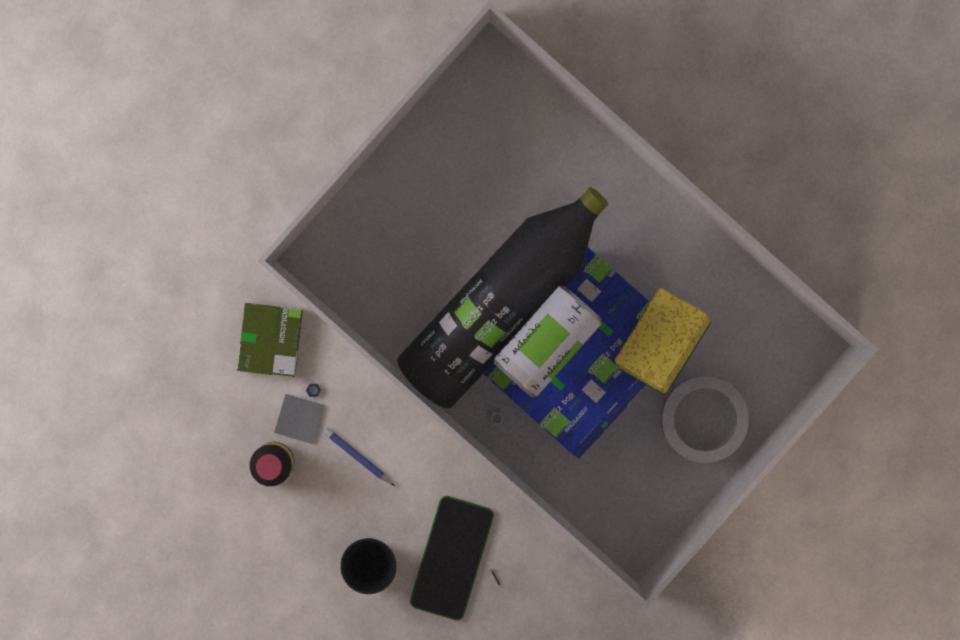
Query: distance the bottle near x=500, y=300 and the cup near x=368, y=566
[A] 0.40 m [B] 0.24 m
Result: [A] 0.40 m
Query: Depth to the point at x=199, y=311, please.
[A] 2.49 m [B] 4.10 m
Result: [B] 4.10 m
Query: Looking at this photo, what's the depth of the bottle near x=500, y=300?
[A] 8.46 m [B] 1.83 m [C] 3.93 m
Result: [C] 3.93 m
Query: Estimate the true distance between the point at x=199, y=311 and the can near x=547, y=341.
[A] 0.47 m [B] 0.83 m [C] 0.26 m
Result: [A] 0.47 m
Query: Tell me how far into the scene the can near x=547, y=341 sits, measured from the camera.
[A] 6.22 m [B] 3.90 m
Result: [B] 3.90 m
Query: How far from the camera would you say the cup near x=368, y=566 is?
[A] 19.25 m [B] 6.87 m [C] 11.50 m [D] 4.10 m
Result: [D] 4.10 m
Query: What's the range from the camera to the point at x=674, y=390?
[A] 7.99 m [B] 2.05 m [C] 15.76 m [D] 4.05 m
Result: [D] 4.05 m
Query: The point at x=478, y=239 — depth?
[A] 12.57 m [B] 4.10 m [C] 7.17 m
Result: [B] 4.10 m
